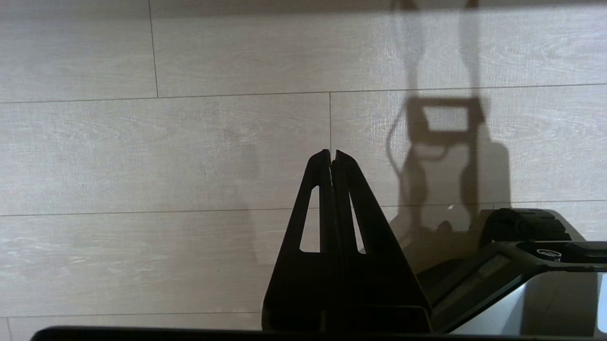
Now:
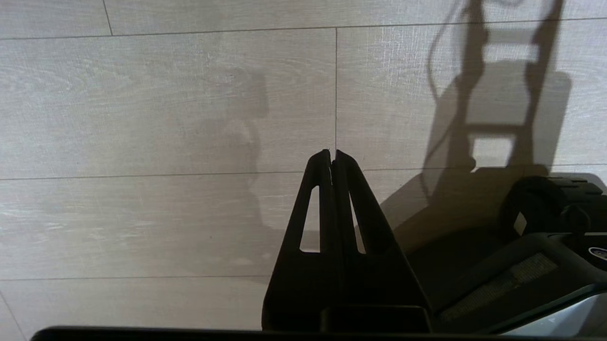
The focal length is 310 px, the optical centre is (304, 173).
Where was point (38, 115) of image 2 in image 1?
[87, 159]
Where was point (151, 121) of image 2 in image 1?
[178, 164]
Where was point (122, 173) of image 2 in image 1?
[147, 209]
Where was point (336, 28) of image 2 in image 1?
[330, 93]
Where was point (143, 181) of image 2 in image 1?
[165, 216]
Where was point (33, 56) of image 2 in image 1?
[95, 113]
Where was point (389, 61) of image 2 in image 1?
[371, 117]
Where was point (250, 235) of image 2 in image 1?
[255, 269]
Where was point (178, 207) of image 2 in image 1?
[192, 241]
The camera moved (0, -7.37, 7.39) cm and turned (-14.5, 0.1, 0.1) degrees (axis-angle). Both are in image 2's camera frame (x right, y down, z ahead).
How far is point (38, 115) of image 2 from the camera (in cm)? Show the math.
Same point in image 1: (87, 159)
Lens distortion: small
With the camera's turn undone = (87, 159) rotated by (14.5, -0.1, -0.1) degrees = (76, 78)
Shift in x = 76 - 38 = 38 px
Pixels from centre = 76 - 304 = -228 px
Depth = (focal length · move right - pixels from centre · move ahead) / shift = (310 · 0 - (-228) · 7.39) / 38 = (0 - (-1684.92)) / 38 = 1684.92 / 38 = 44.3 cm
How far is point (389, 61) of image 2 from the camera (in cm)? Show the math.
Same point in image 1: (371, 117)
Lens distortion: small
With the camera's turn undone = (371, 117) rotated by (14.5, -0.1, -0.1) degrees = (376, 30)
Shift in y = 30 - 61 = -31 px
Pixels from centre = 30 - 173 = -143 px
Depth = (focal length · move down - pixels from centre · move ahead) / shift = (310 · (-7.37) - (-143) · 7.39) / (-31) = (-2284.7 - (-1056.77)) / (-31) = -1227.93 / (-31) = 39.6 cm
